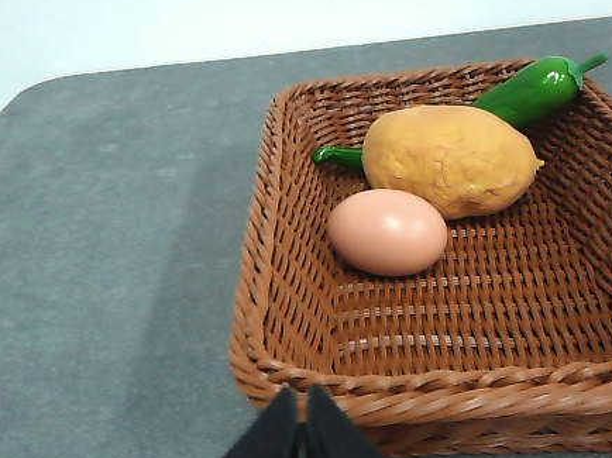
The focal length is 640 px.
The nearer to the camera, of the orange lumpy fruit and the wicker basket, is the wicker basket.
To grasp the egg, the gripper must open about 6cm.
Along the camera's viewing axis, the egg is 30cm out.
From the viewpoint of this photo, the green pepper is 37cm away.
